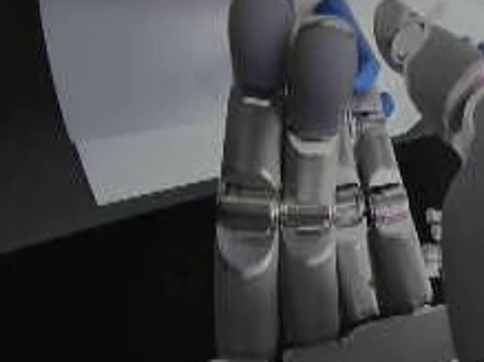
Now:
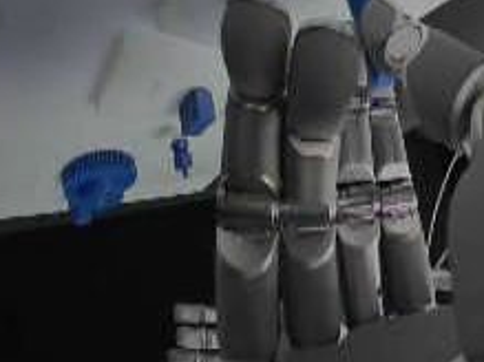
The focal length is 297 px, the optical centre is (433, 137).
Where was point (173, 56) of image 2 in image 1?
[456, 11]
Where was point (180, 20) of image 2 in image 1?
out of view
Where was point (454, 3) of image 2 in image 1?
out of view
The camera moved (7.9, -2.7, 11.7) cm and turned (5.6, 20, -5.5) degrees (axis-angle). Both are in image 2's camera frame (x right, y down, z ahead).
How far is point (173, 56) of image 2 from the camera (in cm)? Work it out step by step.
In image 1: (456, 11)
Lens distortion: too large to triangulate
Estimated depth ≈ 11.7 cm
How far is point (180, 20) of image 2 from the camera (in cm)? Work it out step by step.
In image 1: out of view, so can't triangulate
Estimated depth ≈ 10.3 cm
